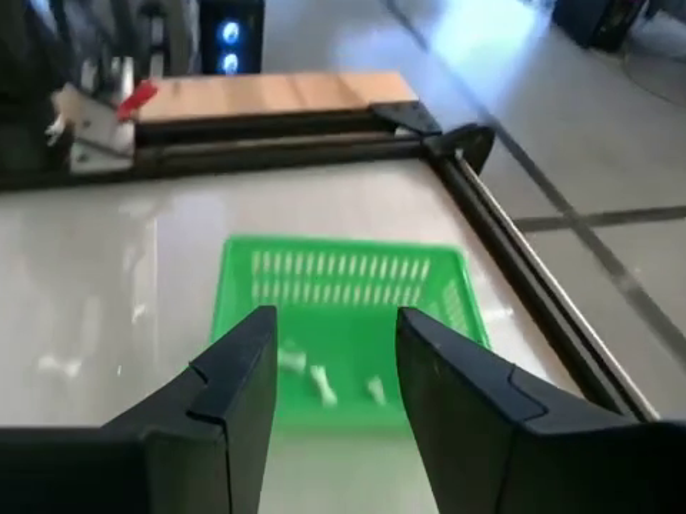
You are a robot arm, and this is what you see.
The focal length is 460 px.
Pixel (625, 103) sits 2519 mm from the camera.
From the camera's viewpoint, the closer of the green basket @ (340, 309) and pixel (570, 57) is the green basket @ (340, 309).
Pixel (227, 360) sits 76 mm from the camera.
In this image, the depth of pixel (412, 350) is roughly 96 mm.
